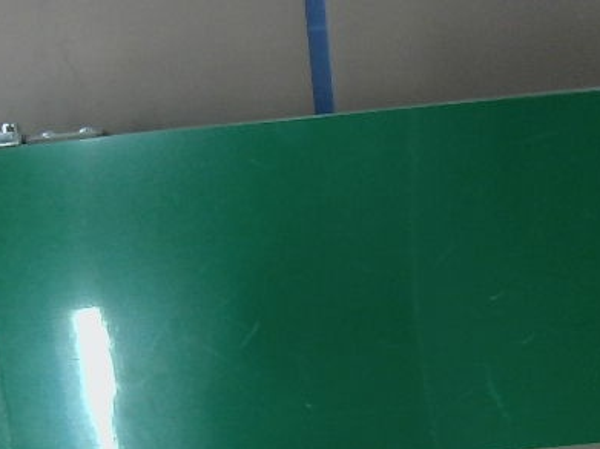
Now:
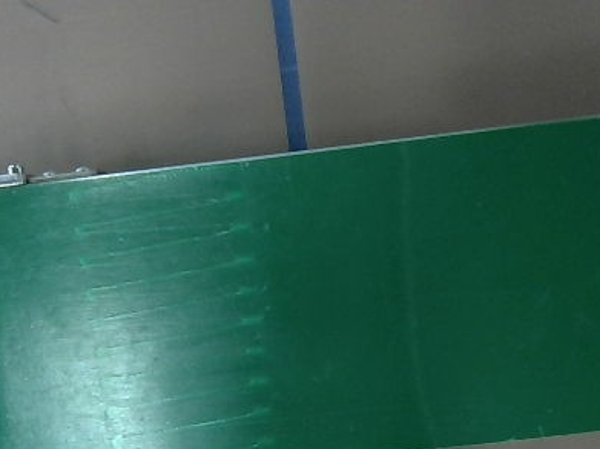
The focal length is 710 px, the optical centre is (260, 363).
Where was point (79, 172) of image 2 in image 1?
[82, 133]
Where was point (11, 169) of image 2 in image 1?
[5, 127]
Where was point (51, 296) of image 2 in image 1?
[48, 273]
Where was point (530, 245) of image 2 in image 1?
[589, 226]
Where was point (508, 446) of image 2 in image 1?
out of view
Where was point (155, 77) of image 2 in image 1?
[168, 33]
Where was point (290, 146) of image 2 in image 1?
[316, 114]
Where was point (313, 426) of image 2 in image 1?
[340, 425]
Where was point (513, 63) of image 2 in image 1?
[565, 27]
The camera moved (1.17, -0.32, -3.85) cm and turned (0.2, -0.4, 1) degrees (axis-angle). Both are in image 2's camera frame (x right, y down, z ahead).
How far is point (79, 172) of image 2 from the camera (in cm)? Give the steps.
Same point in image 1: (82, 133)
Lens distortion: small
Without the rotation = (82, 133) rotated by (-0.2, 0.4, -1) degrees = (84, 139)
Shift in y = 139 - 172 = -33 px
Pixels from centre = 139 - 363 = -224 px
Depth = (focal length × move down - pixels from centre × move ahead) / shift = (710 × (-0.32) - (-224) × (-3.85)) / (-33) = (-227.2 - 862.4) / (-33) = -1089.6 / (-33) = 33.0 cm
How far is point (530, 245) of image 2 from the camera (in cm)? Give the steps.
Same point in image 1: (589, 226)
Lens distortion: small
Without the rotation = (589, 226) rotated by (-0.2, 0.4, -1) degrees = (592, 222)
Shift in x = 592 - 530 = 62 px
Pixels from centre = 592 - 260 = 332 px
Depth = (focal length × move right - pixels from centre × move ahead) / shift = (710 × 1.17 - 332 × (-3.85)) / 62 = (830.7 - (-1278.2)) / 62 = 2108.9 / 62 = 34.0 cm
